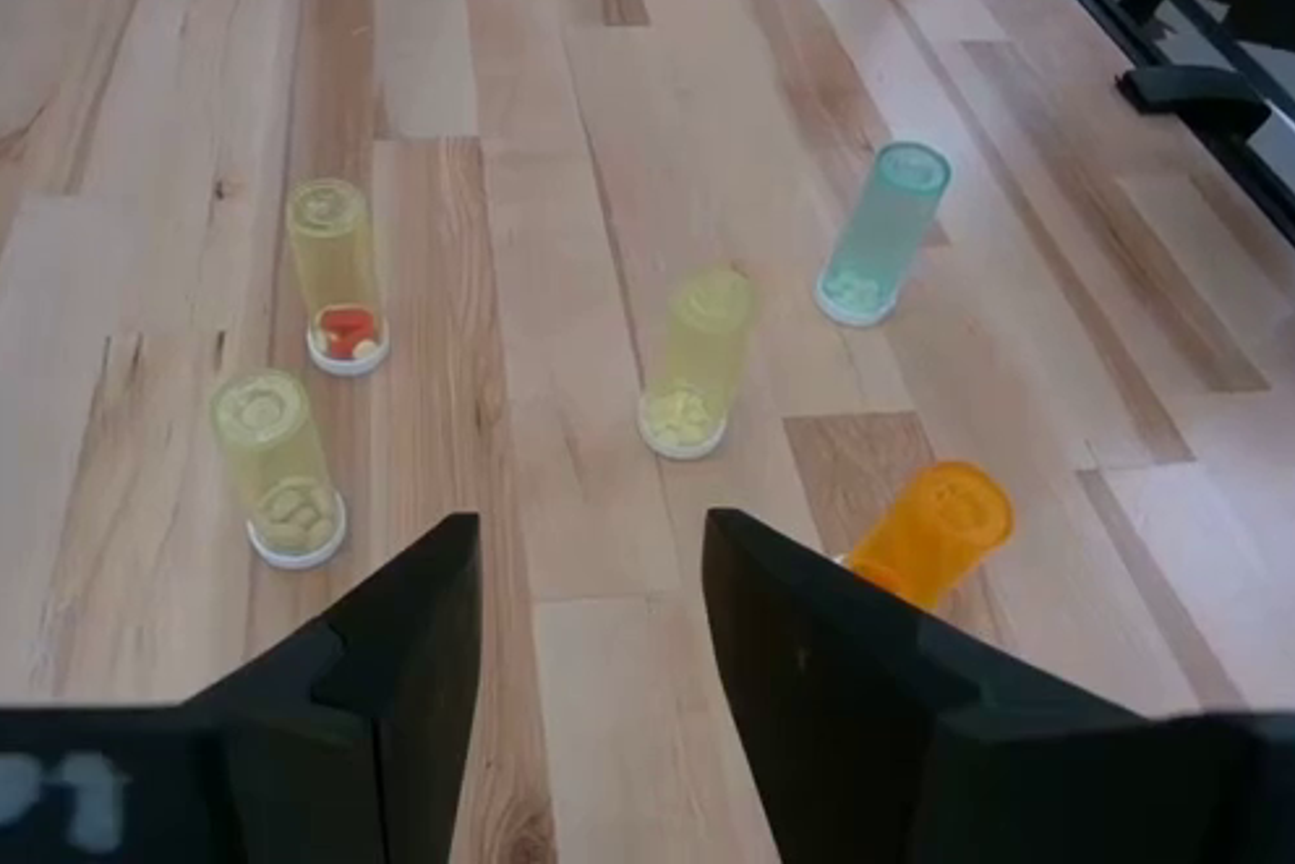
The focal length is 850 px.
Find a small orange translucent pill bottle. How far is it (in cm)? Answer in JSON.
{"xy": [946, 523], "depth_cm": 18.5}
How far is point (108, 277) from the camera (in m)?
0.292
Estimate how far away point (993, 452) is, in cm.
26.9
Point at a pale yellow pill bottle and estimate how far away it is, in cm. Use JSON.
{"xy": [262, 405], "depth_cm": 19.5}
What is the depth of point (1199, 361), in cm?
29.6
